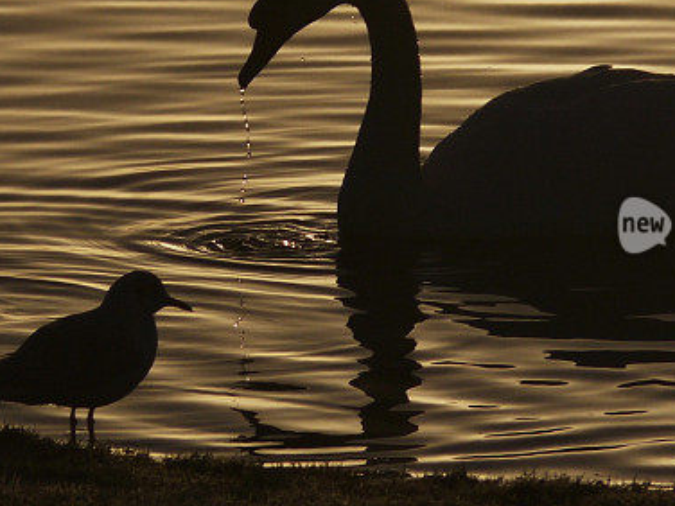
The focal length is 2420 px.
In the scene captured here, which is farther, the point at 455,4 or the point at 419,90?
the point at 455,4

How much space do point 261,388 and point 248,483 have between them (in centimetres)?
215

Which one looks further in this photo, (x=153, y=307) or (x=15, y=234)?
(x=15, y=234)

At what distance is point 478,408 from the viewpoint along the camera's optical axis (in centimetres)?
1173

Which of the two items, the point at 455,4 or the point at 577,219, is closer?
the point at 577,219

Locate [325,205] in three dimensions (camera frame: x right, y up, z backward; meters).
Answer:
(-0.08, 0.31, -15.76)

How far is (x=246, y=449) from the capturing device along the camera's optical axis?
1100 cm

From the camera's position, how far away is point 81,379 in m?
10.5

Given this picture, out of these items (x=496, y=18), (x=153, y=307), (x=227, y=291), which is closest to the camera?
(x=153, y=307)

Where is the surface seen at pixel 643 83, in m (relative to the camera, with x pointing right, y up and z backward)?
(1.90, 1.05, -15.02)

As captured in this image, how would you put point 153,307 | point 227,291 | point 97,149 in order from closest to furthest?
point 153,307
point 227,291
point 97,149

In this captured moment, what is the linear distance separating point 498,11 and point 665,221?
5.29m

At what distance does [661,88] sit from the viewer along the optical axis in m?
15.0

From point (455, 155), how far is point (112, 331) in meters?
4.87

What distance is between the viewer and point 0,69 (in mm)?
18492

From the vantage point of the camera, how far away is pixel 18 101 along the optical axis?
17781mm

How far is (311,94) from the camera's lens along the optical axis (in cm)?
1850

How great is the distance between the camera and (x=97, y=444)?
34.8 ft

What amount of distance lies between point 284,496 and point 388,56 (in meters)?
6.17

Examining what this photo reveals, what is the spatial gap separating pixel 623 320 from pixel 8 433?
4189 mm

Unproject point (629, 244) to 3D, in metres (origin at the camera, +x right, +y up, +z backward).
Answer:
(1.80, 0.05, -15.01)

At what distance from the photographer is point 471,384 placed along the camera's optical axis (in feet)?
39.8

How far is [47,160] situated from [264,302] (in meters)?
3.42
